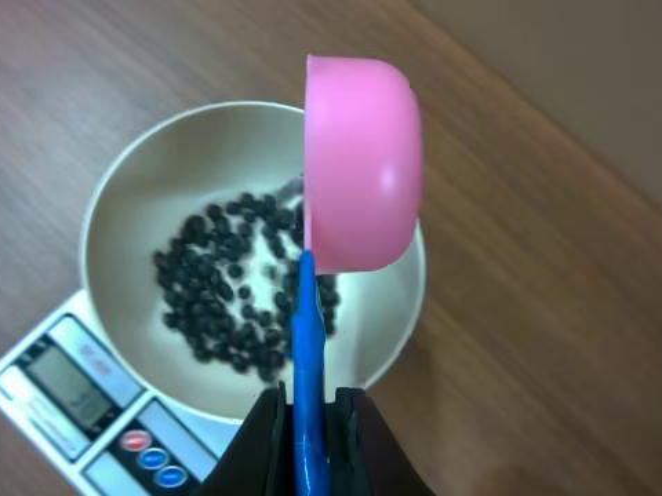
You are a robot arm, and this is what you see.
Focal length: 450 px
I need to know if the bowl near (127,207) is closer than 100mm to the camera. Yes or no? no
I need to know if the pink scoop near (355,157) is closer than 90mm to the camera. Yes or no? no
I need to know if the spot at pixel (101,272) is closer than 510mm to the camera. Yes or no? yes
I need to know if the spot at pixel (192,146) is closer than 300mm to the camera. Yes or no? yes
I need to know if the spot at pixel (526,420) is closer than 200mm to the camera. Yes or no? no
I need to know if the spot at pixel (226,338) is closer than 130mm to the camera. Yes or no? no
